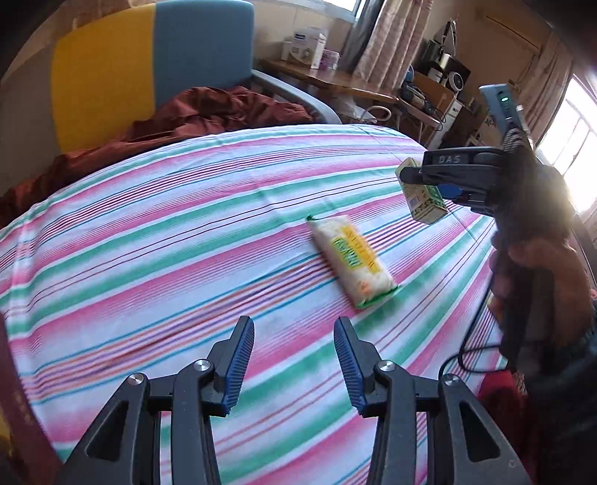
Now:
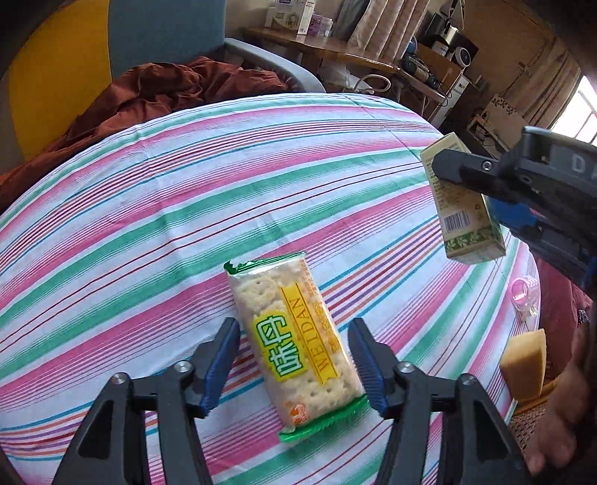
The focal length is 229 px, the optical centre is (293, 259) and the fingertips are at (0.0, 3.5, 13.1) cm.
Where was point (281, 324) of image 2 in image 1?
[347, 241]
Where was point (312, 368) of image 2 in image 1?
[366, 265]
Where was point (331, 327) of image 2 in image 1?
[370, 249]
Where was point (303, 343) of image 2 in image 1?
[358, 252]
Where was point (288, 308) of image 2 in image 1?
[347, 237]
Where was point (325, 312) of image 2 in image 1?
[367, 242]
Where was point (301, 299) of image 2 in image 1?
[352, 233]
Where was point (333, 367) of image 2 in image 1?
[377, 265]
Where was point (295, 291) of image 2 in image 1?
[349, 229]
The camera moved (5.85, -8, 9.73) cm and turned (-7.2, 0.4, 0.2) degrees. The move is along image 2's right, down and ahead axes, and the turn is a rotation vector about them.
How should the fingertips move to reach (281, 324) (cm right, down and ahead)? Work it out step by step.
Match in image 1: (347, 241)
Lens distortion: small
Corrected for the turn = (347, 241) rotated by (7.2, -0.4, -0.2) degrees = (346, 211)
Disparity in y = 211 - 324 = -113 px
Pixels from centre = 211 - 259 = -48 px
Depth = (focal length × move down - pixels from centre × move ahead) / disparity = (229 × (-8) - (-48) × 9.73) / (-113) = (-1832 - (-467.04)) / (-113) = -1364.96 / (-113) = 12.1 cm
Right of the camera = (x - centre x) × depth / focal length = (281 - 293) × 12.1 / 229 = -0.6 cm
Down from the camera = (y - centre y) × depth / focal length = (324 - 259) × 12.1 / 229 = 3.4 cm
From the fingertips = (right, down, depth) - fingertips = (-0.6, 3.4, 12.1) - (0.0, 3.5, 13.1) = (-0.6, -0.1, -1.0) cm
Between the fingers? yes
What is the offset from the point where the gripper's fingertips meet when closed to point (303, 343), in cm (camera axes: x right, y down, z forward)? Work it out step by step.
Match in image 1: (358, 252)
Lens distortion: small
Corrected for the turn = (358, 252) rotated by (7.2, -0.4, -0.2) degrees = (357, 223)
Disparity in y = 223 - 343 = -120 px
Pixels from centre = 223 - 259 = -36 px
Depth = (focal length × move down - pixels from centre × move ahead) / disparity = (229 × (-8) - (-36) × 9.73) / (-120) = (-1832 - (-350.28)) / (-120) = -1481.72 / (-120) = 12.3 cm
Right of the camera ≈ 0.5 cm
Down from the camera ≈ 4.7 cm
From the fingertips = (right, down, depth) - fingertips = (0.5, 4.7, 12.3) - (0.0, 3.5, 13.1) = (0.5, 1.2, -0.8) cm
Between the fingers? yes
